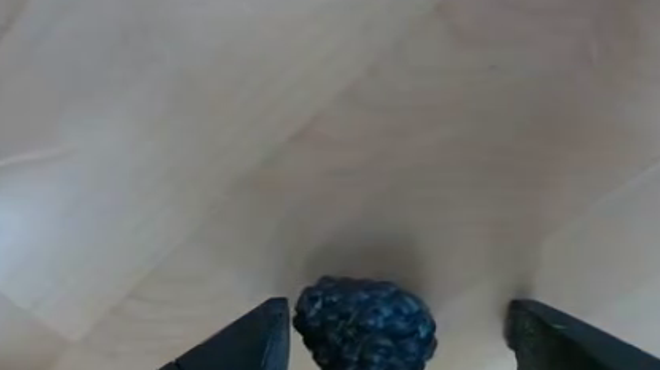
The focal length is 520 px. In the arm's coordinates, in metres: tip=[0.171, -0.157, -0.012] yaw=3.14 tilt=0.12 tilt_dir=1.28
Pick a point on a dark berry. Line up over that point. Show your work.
Dark berry: at (366, 340)
Spot straight below the gripper: (388, 318)
Gap right in the image ~ -0.005 m
Gap up in the image ~ -0.001 m
Image right, in the arm's axes = (cos(yaw), sin(yaw)) = (cos(3.14), sin(3.14)) = (-1.000, 0.002)
Image up, in the arm's axes = (-sin(yaw), cos(yaw)) = (-0.002, -1.000)
Move = gap right * image right + gap up * image up = -0.005 * (-1.000, 0.002) + (-0.001) * (-0.002, -1.000) = (0.005, 0.001) m
Target = tip + move = (0.171, -0.157) + (0.005, 0.001) = (0.176, -0.156) m
Distance to move = sqrt(0.005**2 + 0.001**2) = 0.005 m
Already lined up (within 0.02 m)? 0.005 < 0.02, so yes
